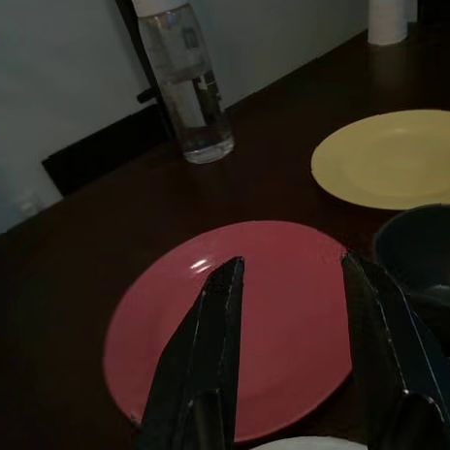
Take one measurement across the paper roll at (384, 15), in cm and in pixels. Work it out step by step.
True size ≈ 7.0 cm
Opposite edges: (369, 15), (406, 15)
Size in the image = 406 − 369 = 37 px
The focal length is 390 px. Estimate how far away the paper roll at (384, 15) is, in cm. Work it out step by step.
Distance from the camera = focal length × true size ÷ size in the image = 390 × 7.0 ÷ 37 = 73.8 cm
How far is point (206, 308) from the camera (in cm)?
8.2
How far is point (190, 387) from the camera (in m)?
0.066
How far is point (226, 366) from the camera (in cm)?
7.2
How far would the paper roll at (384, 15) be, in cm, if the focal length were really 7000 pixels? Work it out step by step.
Distance from the camera = focal length × true size ÷ size in the image = 7000 × 7.0 ÷ 37 = 1324.3 cm
